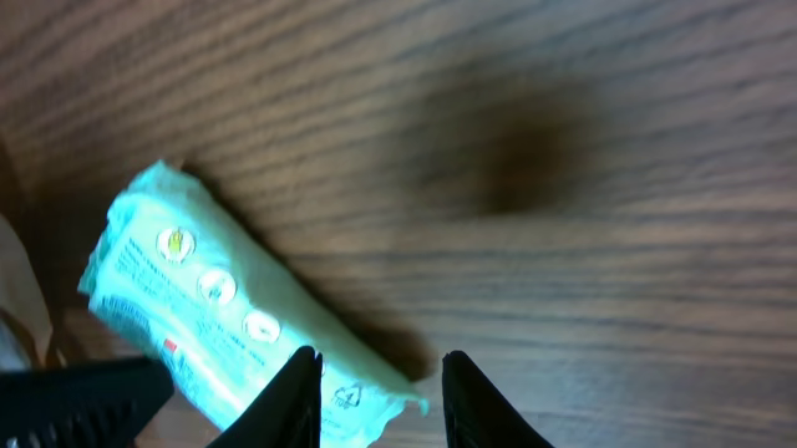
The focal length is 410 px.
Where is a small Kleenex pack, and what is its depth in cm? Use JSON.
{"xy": [192, 291], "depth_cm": 13.6}
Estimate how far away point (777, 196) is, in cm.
10.5
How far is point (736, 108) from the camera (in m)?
0.103
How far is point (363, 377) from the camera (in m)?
0.136
